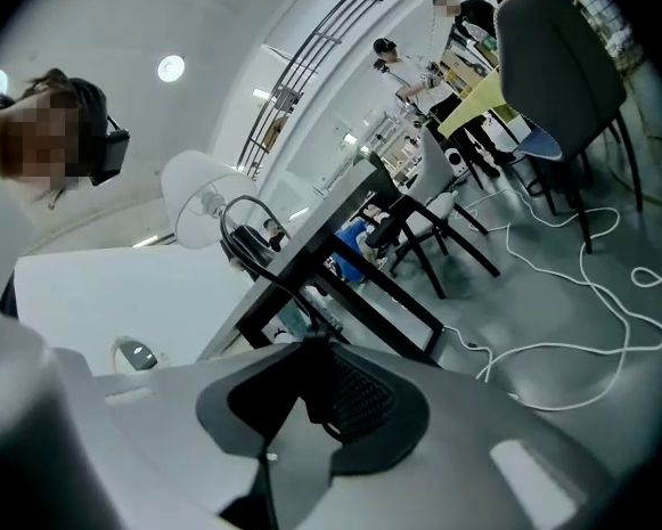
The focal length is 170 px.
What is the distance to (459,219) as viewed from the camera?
53.52 inches

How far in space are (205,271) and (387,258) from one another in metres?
2.44

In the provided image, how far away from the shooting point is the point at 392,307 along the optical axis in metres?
1.32

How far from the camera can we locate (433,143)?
64.1 cm

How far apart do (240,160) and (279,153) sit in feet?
4.37

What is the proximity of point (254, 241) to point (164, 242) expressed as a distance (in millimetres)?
4883

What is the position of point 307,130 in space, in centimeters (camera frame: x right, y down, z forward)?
(-38.9, -233.7, 251.5)

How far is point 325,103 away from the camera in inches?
85.68

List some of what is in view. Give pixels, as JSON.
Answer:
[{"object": "thin black cord", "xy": [283, 283]}, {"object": "grey floor", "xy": [598, 342]}]

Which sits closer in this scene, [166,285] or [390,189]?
[390,189]

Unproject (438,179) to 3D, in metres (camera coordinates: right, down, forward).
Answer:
(0.486, -0.379, 0.664)

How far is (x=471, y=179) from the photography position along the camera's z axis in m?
1.61

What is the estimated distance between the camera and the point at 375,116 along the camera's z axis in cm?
217.3

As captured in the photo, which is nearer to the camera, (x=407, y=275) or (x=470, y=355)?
(x=470, y=355)

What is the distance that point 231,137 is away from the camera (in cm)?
390.7

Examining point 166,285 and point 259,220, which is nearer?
point 166,285

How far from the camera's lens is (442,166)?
66.5cm

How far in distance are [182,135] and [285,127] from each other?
309.7cm
